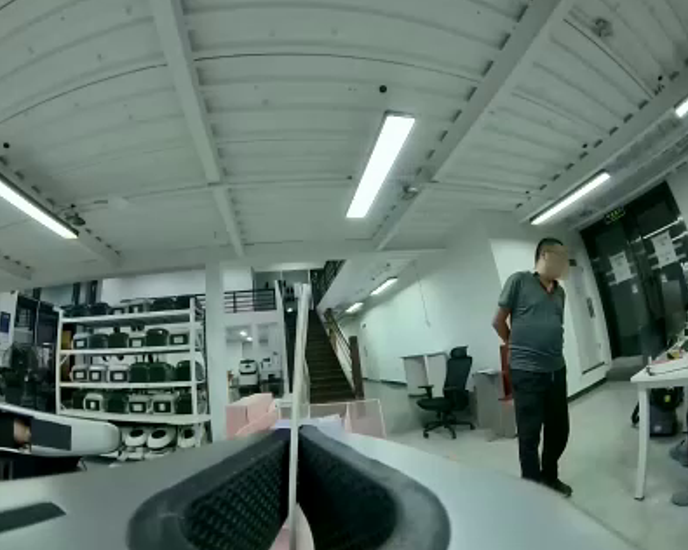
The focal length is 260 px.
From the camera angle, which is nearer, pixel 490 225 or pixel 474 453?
pixel 474 453

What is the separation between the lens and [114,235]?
8.503 ft

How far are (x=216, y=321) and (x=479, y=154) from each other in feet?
12.009

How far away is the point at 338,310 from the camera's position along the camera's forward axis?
20.226 ft

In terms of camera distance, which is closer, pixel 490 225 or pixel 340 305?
pixel 490 225

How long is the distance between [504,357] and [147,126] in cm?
435.1

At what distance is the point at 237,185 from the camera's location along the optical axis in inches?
84.12

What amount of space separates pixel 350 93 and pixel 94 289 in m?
7.909

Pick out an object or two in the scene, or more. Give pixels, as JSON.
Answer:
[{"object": "notebook", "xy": [296, 362]}]

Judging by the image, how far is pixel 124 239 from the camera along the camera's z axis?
8.985 feet

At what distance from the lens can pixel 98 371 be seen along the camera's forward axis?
237.2 centimetres

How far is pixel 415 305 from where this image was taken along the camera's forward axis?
16.431ft

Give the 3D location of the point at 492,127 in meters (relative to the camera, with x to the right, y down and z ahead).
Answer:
(1.358, -1.326, 2.145)

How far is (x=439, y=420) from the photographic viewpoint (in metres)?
3.324

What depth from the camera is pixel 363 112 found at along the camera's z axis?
6.166 feet

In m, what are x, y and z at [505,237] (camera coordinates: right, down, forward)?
(2.268, -0.542, 3.497)

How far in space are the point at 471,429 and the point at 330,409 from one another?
125.14 inches

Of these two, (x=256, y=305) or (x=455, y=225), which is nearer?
(x=455, y=225)
